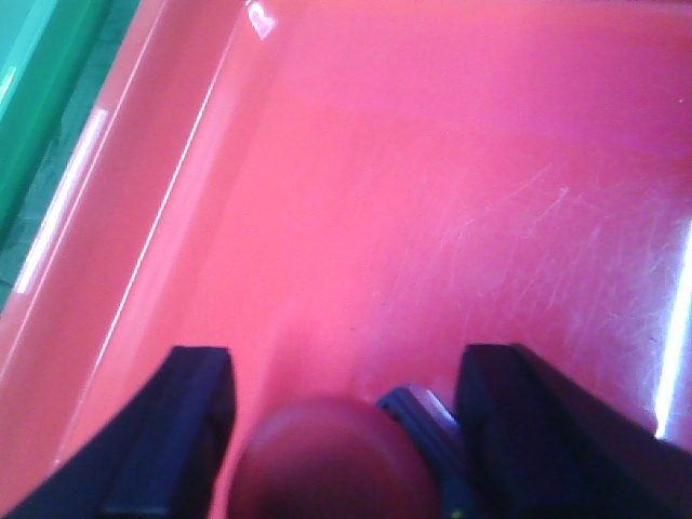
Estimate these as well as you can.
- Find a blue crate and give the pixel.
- not in view
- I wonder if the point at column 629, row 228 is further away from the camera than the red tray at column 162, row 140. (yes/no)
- no
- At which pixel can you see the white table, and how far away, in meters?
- white table not found
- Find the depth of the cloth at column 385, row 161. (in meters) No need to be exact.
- cloth not found
